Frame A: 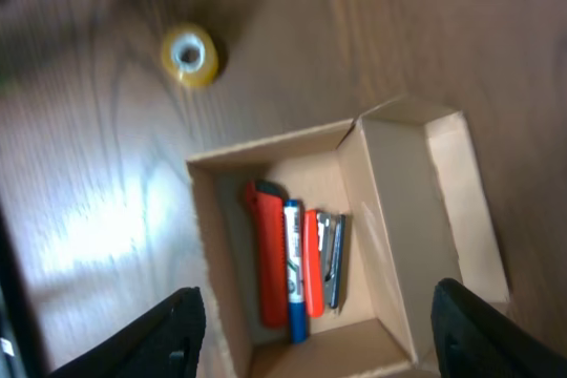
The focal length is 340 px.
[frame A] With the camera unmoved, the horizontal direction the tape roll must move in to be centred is right.
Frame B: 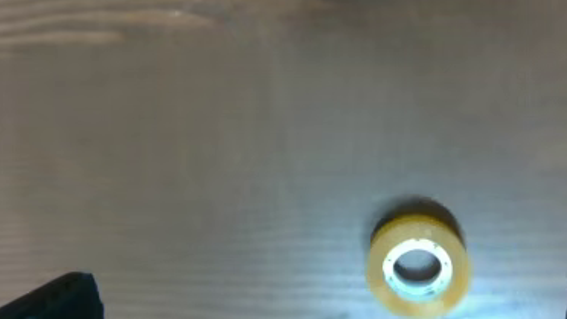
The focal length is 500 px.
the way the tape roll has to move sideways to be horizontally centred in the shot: left.
